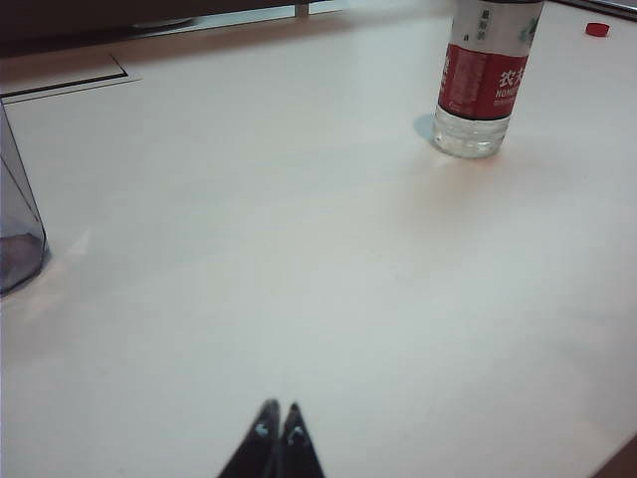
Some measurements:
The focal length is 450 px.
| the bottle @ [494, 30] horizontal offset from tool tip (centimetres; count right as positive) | +14 |
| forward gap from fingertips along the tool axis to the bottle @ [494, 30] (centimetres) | 32 |
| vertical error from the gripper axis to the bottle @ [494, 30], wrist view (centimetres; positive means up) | +5 |
